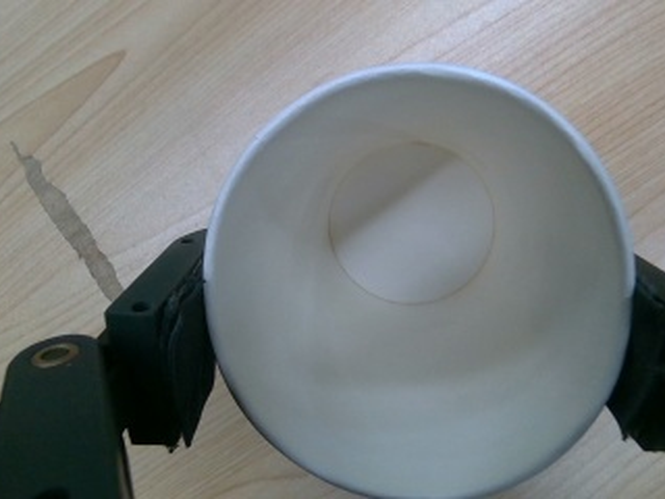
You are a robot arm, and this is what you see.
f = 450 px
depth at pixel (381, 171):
12.8 cm
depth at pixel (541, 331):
9.3 cm
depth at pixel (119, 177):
16.3 cm
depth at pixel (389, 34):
15.4 cm
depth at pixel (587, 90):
15.0 cm
